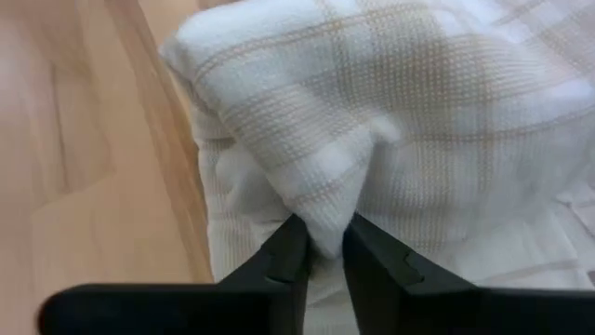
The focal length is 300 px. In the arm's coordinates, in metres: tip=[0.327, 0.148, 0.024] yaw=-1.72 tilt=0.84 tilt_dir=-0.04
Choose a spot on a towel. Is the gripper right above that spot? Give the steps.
Towel: pixel (320, 207)
Spot straight below the gripper: (327, 221)
Gap right in the image: about -0.002 m
Gap up in the image: about -0.001 m
Image right, in the arm's axes = (cos(yaw), sin(yaw)) = (cos(-1.72), sin(-1.72)) = (-0.149, -0.989)
Image up, in the arm's axes = (-sin(yaw), cos(yaw)) = (0.989, -0.149)
Move = gap right * image right + gap up * image up = -0.002 * (-0.149, -0.989) + (-0.001) * (0.989, -0.149) = (-0.001, 0.002) m
New position = tip + move = (0.327, 0.148) + (-0.001, 0.002) = (0.326, 0.150) m
Distance to move = sqrt((-0.001)^2 + 0.002^2) = 0.002 m
Lined up (within 0.02 m)? 0.002 < 0.02, so yes
